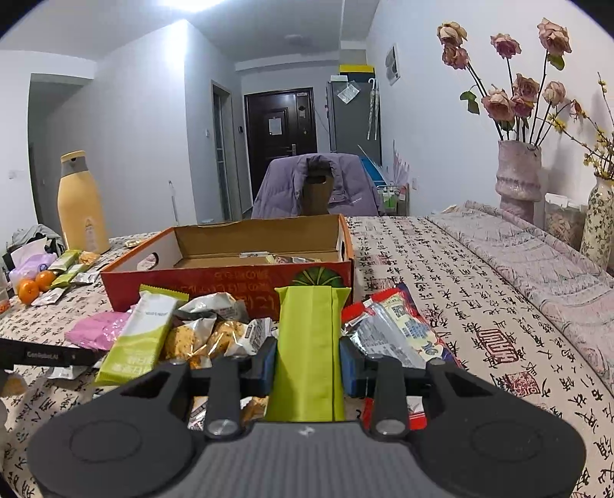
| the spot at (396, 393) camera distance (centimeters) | 7 |
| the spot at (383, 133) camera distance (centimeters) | 265 |
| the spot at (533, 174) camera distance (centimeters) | 50 |
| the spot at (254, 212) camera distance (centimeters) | 138 |
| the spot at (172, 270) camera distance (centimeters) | 30 |
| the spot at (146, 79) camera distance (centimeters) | 214 |
